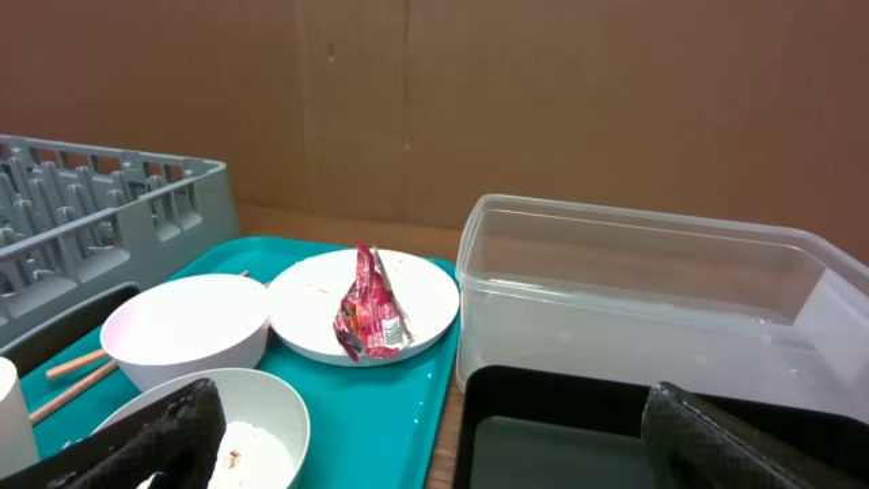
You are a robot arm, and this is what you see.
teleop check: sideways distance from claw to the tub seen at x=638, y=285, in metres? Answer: Estimate: 0.221 metres right.
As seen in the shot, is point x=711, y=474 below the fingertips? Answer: Yes.
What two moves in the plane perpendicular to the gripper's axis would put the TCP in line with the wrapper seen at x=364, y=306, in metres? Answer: To line the gripper up with the wrapper seen at x=364, y=306 in its own frame, it should move 0.059 metres left and 0.139 metres down.
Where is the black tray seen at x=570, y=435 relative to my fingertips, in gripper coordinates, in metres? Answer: The gripper should go 0.098 metres right, 0.181 metres down and 0.154 metres forward.
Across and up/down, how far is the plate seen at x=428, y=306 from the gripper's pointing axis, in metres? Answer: The sideways and vertical offset from the gripper's axis to the plate seen at x=428, y=306 is 0.004 metres left and 0.166 metres down.
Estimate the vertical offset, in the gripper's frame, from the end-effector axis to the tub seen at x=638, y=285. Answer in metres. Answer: For the arm to point straight at the tub seen at x=638, y=285, its up/down shift in the end effector's frame is 0.167 metres down.
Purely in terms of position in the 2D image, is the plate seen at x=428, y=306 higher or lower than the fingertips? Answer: The plate seen at x=428, y=306 is higher in the 2D image.
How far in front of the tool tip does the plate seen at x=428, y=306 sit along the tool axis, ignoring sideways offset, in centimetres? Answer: It's 29.8 centimetres.
